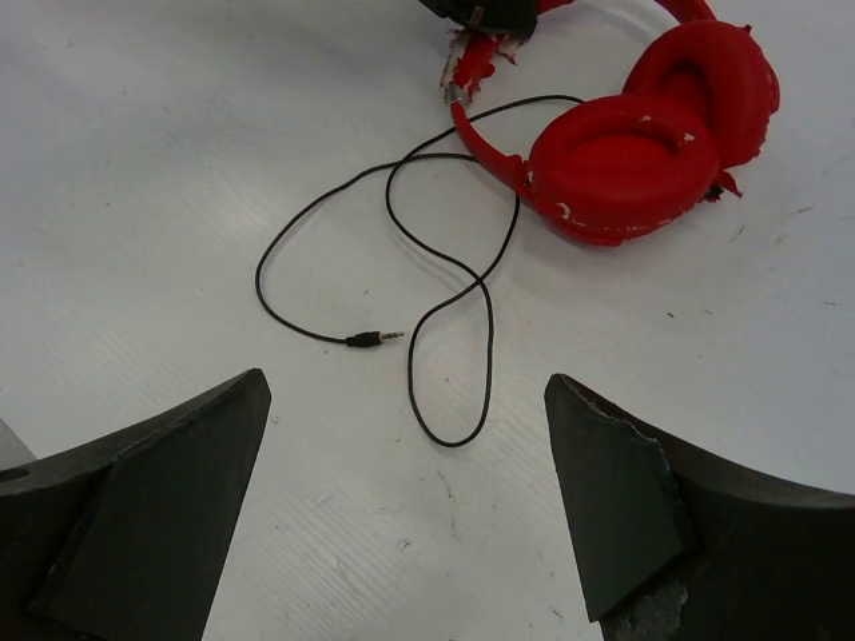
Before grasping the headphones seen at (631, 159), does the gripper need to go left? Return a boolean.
False

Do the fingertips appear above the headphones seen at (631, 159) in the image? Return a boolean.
False

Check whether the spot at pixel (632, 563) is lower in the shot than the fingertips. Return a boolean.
True

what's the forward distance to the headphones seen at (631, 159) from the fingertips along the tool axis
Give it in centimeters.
16.1

